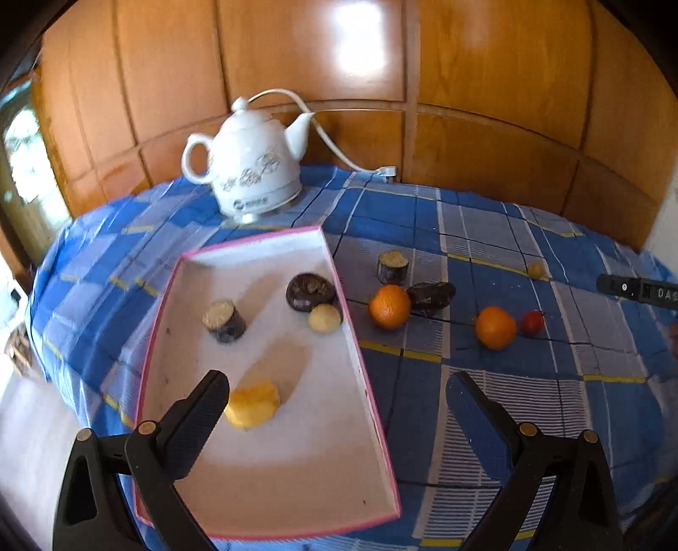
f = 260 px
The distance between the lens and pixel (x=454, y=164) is 43.3 cm.
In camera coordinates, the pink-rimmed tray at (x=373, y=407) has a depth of 15.8 cm.
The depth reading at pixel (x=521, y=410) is 17.1 cm.
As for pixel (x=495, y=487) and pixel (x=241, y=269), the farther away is pixel (x=241, y=269).
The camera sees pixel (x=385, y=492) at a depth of 13.9 cm.
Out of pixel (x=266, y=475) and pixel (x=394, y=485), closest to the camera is pixel (x=394, y=485).
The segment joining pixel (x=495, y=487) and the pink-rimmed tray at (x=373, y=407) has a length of 12.4 cm.
